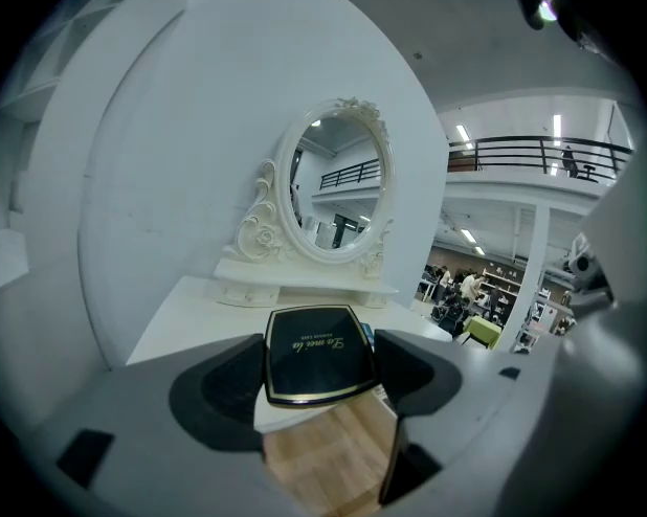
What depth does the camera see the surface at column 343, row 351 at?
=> 9.6 cm
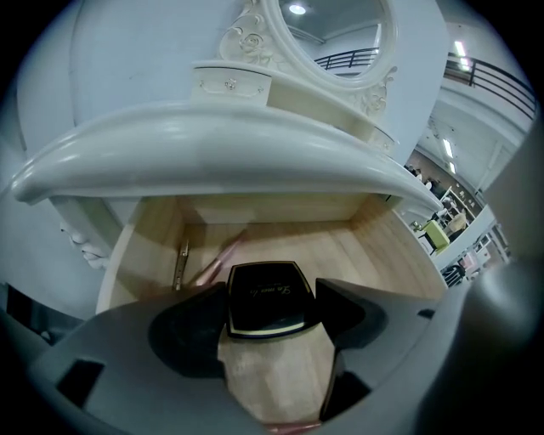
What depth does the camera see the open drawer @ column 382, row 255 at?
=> 16.8 cm
